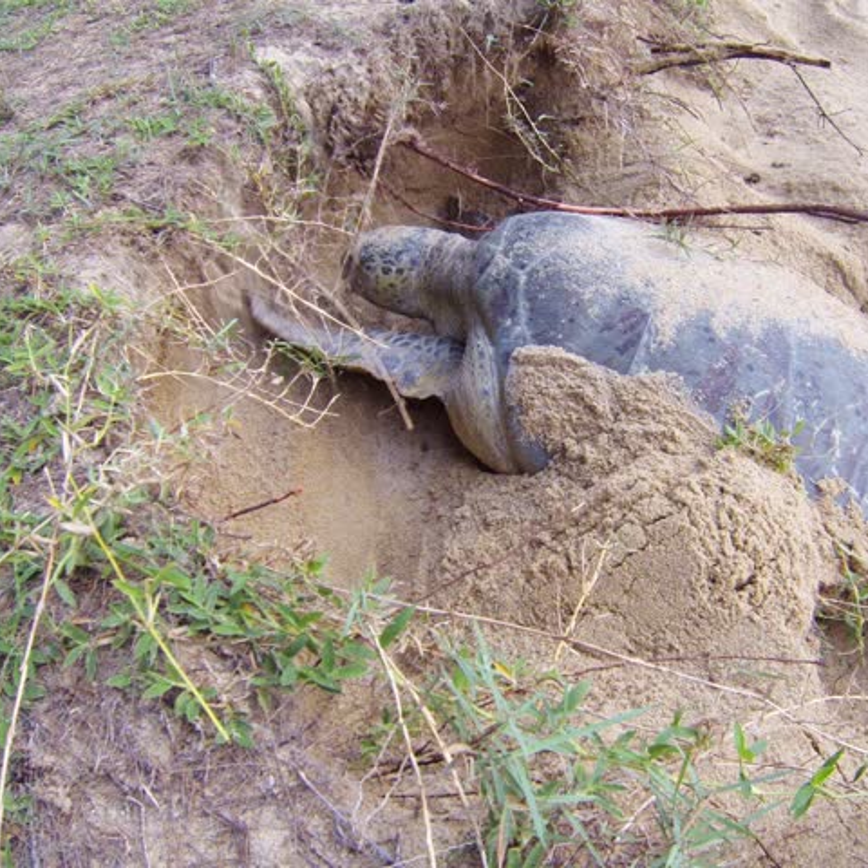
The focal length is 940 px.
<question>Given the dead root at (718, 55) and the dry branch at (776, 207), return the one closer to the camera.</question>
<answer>the dry branch</answer>
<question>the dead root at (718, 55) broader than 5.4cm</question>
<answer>no</answer>
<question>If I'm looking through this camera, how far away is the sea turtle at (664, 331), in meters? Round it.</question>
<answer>around 1.42m</answer>
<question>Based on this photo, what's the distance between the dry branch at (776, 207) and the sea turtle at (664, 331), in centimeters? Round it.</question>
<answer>around 37cm</answer>
